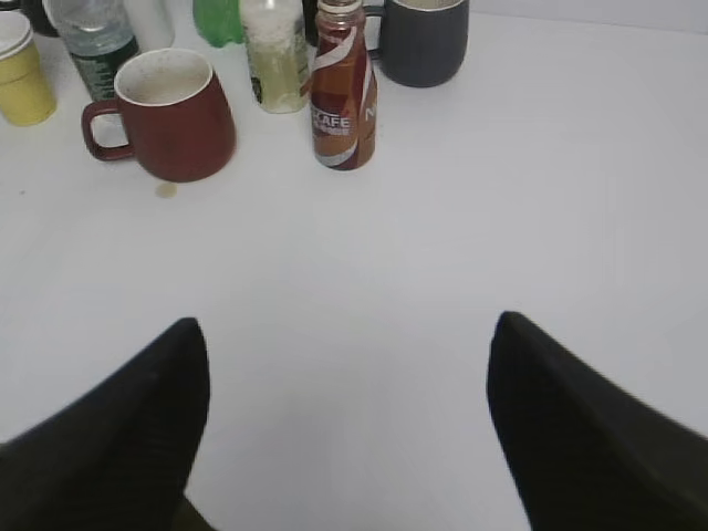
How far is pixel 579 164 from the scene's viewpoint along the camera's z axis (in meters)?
0.471

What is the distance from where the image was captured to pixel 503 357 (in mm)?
112

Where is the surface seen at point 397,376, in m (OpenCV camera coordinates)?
(0.027, 0.086, 0.355)

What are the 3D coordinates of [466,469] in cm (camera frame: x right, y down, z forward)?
(6.4, 13.2, 32.1)

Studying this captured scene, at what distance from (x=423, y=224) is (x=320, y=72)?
0.141m

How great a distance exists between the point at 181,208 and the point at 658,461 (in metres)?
0.425

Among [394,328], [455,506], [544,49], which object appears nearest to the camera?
[455,506]

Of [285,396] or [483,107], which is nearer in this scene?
[285,396]

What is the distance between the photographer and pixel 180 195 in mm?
456

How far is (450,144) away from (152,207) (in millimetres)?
264

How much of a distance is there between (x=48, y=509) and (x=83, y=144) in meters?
0.497

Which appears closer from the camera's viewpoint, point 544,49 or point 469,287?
point 469,287

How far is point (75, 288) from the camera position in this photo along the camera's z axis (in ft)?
1.321

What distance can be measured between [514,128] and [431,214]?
0.436 ft

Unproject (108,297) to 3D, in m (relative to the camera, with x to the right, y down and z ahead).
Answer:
(-0.180, 0.038, 0.397)

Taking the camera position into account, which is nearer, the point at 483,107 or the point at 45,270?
the point at 45,270

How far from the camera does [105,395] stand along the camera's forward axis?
0.085 metres

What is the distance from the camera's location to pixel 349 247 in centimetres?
42.0

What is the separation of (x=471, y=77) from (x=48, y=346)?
440 mm

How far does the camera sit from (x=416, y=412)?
1.120ft

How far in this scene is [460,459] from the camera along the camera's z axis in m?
0.324

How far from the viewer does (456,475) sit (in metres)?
0.319

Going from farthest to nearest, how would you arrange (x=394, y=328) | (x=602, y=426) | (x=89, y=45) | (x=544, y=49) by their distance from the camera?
(x=544, y=49) → (x=89, y=45) → (x=394, y=328) → (x=602, y=426)
